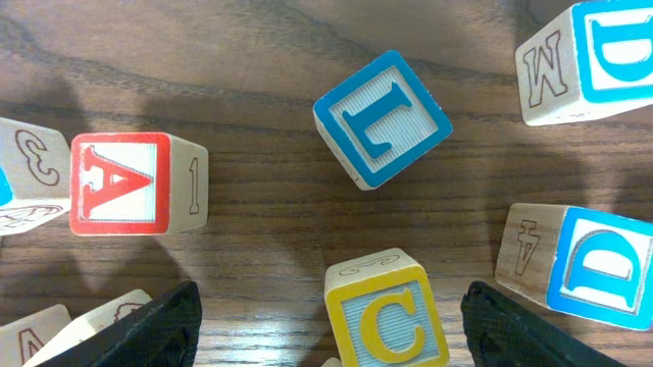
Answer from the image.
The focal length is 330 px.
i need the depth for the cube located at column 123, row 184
9.4 cm

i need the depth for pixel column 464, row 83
12.5 cm

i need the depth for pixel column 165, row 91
12.6 cm

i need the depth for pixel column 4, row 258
12.4 cm

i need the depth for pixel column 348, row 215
12.4 cm

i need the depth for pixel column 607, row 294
9.2 cm

